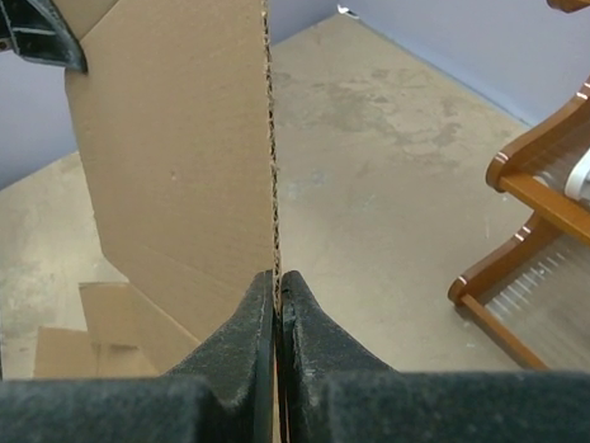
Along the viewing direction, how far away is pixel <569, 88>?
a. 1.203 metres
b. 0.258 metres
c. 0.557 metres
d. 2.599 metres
c
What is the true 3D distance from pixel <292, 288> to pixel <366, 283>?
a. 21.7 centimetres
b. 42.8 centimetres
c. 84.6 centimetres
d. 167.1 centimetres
b
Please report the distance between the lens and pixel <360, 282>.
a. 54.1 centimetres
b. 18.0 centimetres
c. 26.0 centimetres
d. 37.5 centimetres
a
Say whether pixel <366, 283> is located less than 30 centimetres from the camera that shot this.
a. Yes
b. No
b
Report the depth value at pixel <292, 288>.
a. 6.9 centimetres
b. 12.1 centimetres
b
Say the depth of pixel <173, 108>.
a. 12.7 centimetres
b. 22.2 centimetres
b
